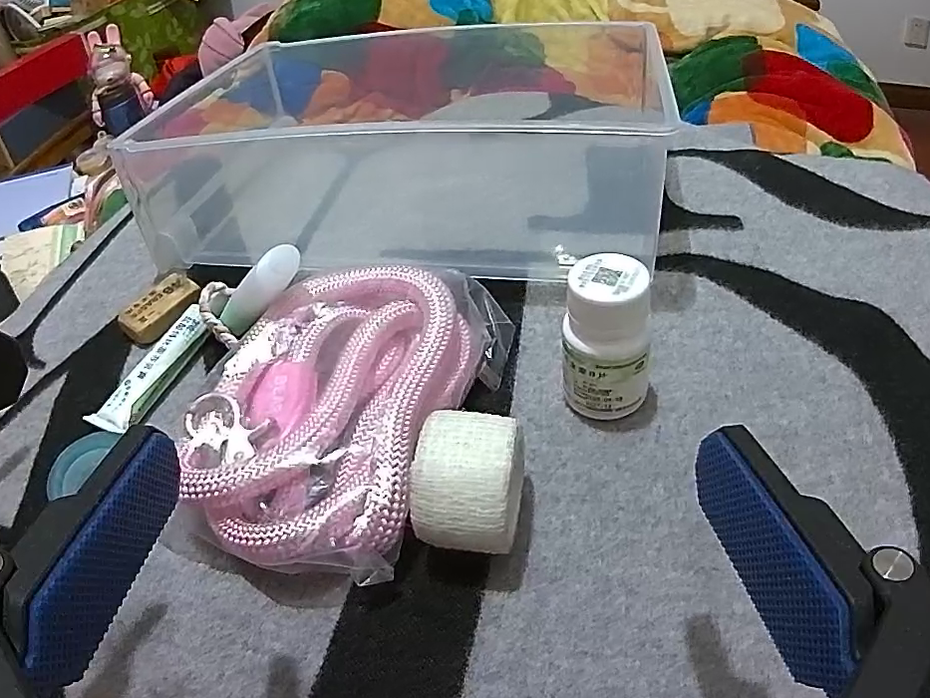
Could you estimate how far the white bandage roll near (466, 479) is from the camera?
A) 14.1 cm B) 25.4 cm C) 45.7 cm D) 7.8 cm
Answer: A
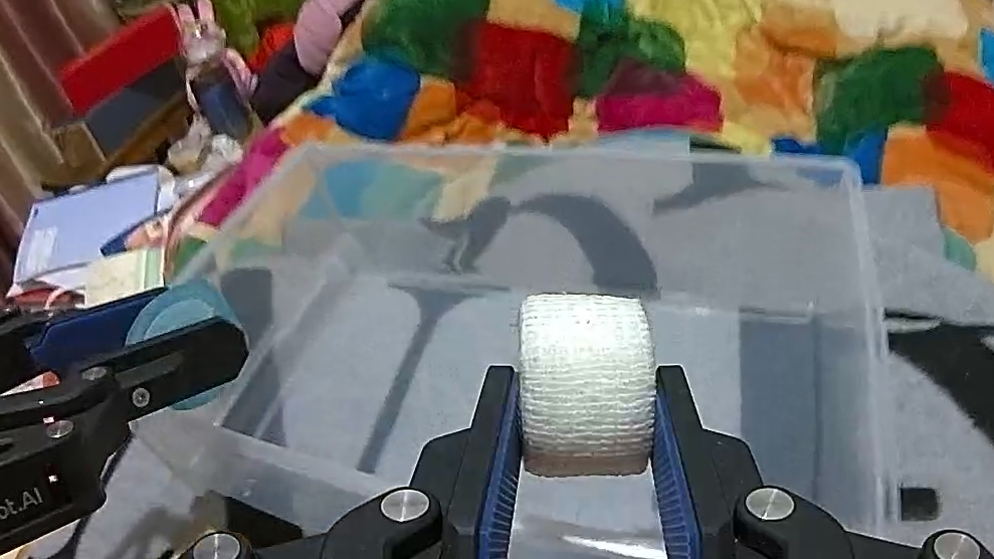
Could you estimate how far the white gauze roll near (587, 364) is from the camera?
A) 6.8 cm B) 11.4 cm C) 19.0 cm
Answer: B
